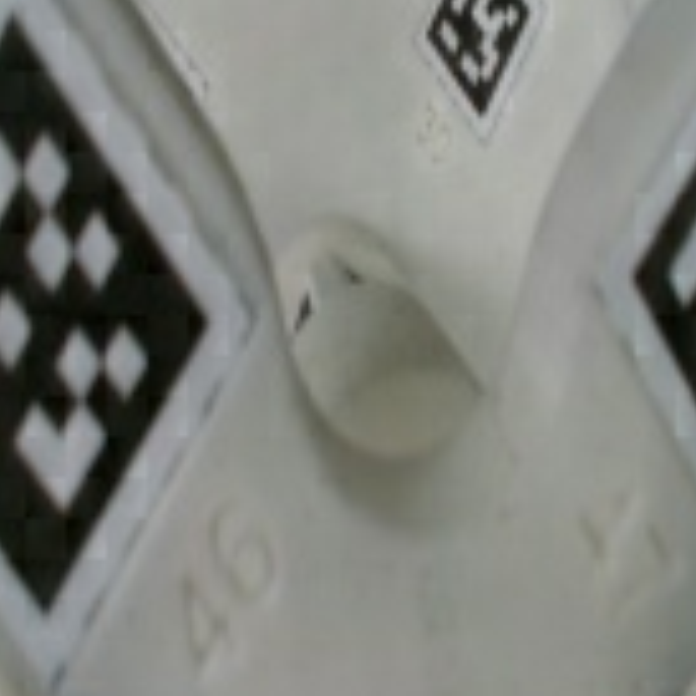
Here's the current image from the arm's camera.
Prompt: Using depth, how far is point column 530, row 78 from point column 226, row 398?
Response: Best guess: 0.171 m.

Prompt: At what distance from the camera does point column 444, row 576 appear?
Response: Estimated at 0.062 m.

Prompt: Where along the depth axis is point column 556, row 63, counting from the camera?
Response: The camera is 0.213 m from point column 556, row 63.

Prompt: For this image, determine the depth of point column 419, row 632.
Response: It's roughly 0.063 m from the lens.

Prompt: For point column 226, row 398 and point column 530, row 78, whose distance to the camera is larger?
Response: Point column 530, row 78 is deeper.

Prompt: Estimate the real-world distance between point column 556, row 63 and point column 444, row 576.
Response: Somewhere around 0.167 m.

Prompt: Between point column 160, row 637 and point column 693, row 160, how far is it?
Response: approx 0.044 m

